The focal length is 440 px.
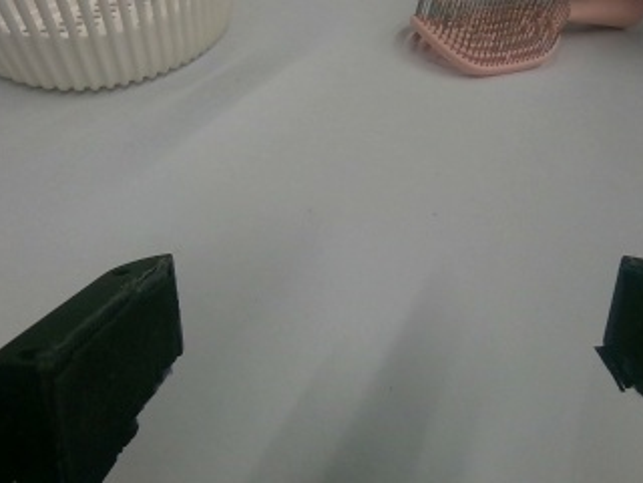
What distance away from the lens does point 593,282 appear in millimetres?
188

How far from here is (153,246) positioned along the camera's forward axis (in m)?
0.182

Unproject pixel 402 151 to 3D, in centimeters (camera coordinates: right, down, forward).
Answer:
(4.4, -4.8, 23.1)

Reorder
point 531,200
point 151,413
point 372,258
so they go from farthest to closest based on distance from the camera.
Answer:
1. point 531,200
2. point 372,258
3. point 151,413

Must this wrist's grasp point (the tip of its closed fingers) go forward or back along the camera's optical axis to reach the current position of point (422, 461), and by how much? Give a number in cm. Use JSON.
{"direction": "forward", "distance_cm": 2.6}

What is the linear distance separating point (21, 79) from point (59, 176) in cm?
6.8

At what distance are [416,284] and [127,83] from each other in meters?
0.190

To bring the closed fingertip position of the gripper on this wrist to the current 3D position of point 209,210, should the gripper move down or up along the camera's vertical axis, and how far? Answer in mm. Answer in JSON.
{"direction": "up", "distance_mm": 20}

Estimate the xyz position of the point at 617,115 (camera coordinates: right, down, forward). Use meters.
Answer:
(0.196, -0.083, 0.273)

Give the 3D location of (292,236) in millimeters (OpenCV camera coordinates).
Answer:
(-12, -2, 190)

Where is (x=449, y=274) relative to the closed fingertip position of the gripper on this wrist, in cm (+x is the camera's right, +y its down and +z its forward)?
(3.6, 0.8, 7.3)

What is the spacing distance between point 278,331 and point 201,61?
0.183 m

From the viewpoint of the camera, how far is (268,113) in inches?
9.47

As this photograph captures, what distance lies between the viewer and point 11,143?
210 mm

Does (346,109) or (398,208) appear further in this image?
(346,109)

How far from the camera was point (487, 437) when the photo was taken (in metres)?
0.143

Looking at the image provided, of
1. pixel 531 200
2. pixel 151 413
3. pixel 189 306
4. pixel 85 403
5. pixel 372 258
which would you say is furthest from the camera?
pixel 531 200

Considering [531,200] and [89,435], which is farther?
[531,200]

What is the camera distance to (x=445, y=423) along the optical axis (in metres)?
0.146

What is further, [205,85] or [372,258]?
[205,85]

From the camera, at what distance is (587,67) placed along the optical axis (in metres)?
0.309

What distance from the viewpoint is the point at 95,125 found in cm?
22.2

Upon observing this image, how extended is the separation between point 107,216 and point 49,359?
14.3 cm

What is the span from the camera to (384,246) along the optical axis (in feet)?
0.627

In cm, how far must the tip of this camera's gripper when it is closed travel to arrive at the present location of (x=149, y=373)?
6.1

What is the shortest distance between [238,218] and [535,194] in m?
0.152

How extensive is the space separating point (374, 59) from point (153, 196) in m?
0.174
